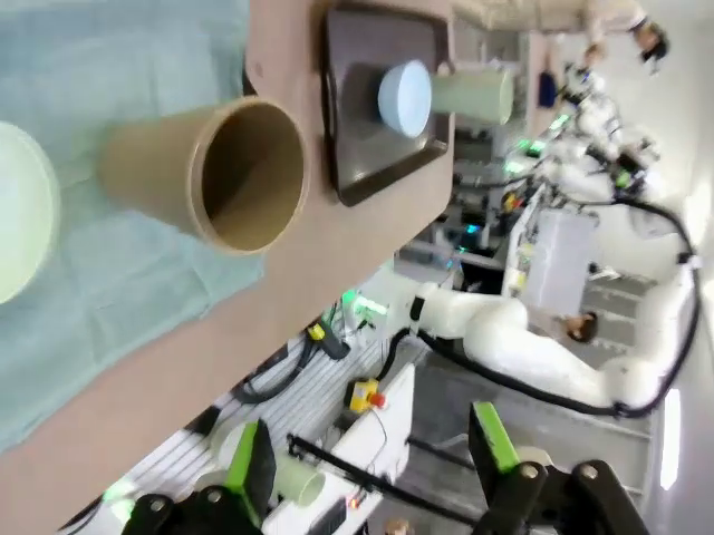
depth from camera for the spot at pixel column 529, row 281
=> The camera sees the spot at pixel column 529, row 281 at a depth of 261.7 cm.
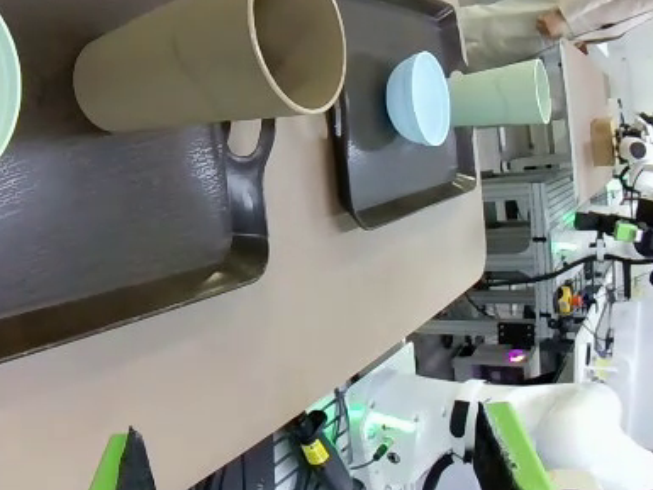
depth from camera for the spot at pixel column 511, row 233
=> The camera sees the spot at pixel column 511, row 233 at a depth of 277.0 cm.
